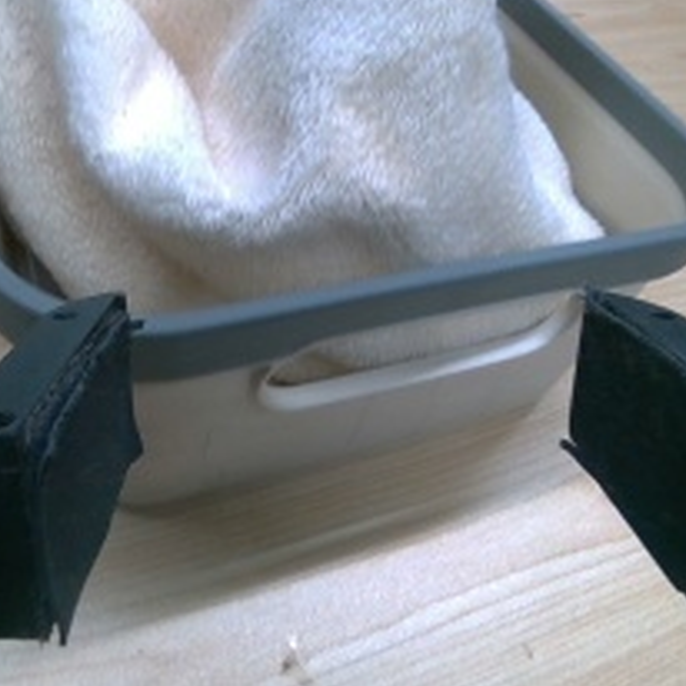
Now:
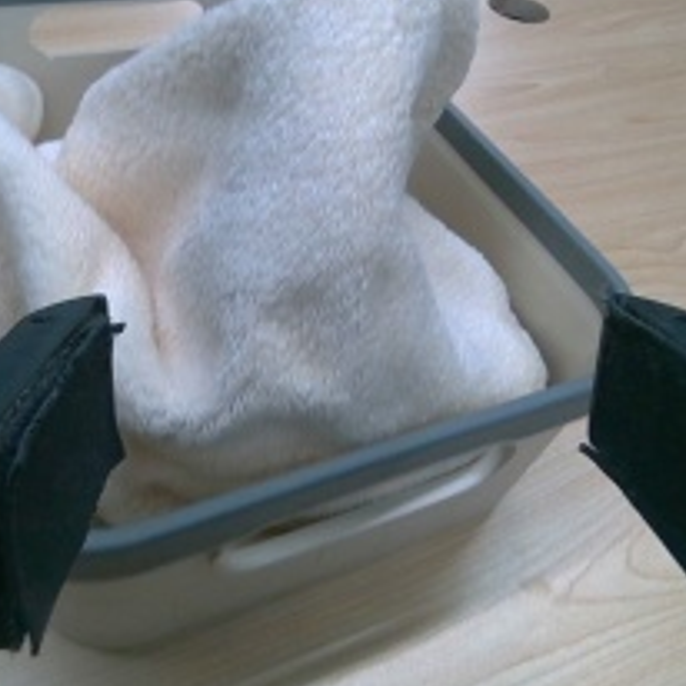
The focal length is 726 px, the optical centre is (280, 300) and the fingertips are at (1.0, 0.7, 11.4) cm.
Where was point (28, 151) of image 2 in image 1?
out of view
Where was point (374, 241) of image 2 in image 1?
[470, 21]
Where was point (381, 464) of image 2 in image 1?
[453, 286]
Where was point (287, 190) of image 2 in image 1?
out of view
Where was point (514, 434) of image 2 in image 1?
[595, 279]
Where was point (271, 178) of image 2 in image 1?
out of view
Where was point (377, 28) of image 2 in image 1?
out of view
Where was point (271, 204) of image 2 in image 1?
out of view
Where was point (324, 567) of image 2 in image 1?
[363, 438]
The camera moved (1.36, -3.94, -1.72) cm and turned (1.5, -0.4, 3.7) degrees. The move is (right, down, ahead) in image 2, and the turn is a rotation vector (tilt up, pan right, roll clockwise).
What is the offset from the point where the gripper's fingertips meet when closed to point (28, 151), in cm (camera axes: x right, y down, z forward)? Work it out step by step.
In image 1: out of view, so can't triangulate
Depth ≈ 18.9 cm
Right of the camera = (x - centre x) · depth / focal length = (28 - 280) · 18.9 / 726 = -6.6 cm
Down from the camera = (y - centre y) · depth / focal length = (151 - 300) · 18.9 / 726 = -3.9 cm
From the fingertips = (right, down, depth) - fingertips = (-6.6, -3.9, 18.9) - (1.0, 0.7, 11.4) = (-7.6, -4.6, 7.5) cm
Is that point where the fingertips would close? no
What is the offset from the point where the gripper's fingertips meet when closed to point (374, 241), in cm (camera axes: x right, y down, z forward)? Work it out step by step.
In image 1: (470, 21)
Lens distortion: small
Corrected for the turn = (470, 21) rotated by (-1.5, 0.4, -3.7) degrees = (456, 30)
Disparity in y = 30 - 241 = -211 px
Pixels from centre = 30 - 300 = -270 px
Depth = (focal length · move down - pixels from centre · move ahead) / disparity = (726 · (-3.94) - (-270) · (-1.72)) / (-211) = (-2860.44 - 464.4) / (-211) = -3324.84 / (-211) = 15.8 cm
Right of the camera = (x - centre x) · depth / focal length = (374 - 280) · 15.8 / 726 = 2.0 cm
Down from the camera = (y - centre y) · depth / focal length = (241 - 300) · 15.8 / 726 = -1.3 cm
From the fingertips = (right, down, depth) - fingertips = (2.0, -1.3, 15.8) - (1.0, 0.7, 11.4) = (1.0, -2.0, 4.4) cm
Is that point where the fingertips would close? no
